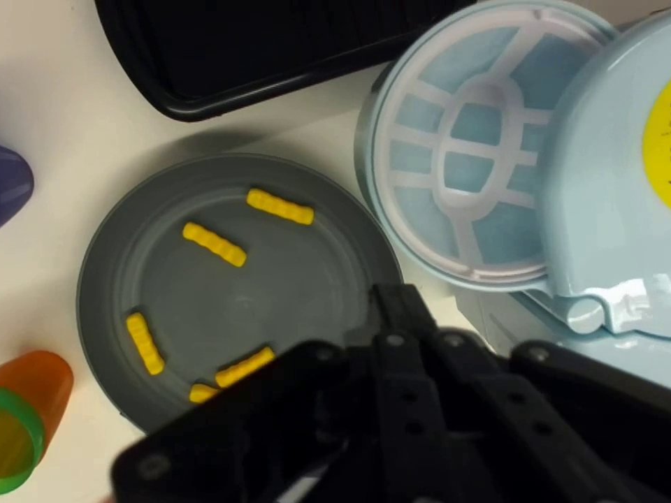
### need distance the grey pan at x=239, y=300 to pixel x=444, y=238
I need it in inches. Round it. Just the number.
9

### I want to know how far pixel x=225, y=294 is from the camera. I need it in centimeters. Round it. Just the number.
42

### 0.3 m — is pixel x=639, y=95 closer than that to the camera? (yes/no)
Yes

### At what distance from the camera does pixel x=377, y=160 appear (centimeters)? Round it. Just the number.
21

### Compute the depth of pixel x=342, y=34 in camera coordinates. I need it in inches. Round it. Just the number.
15

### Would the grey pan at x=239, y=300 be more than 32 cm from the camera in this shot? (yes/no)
Yes

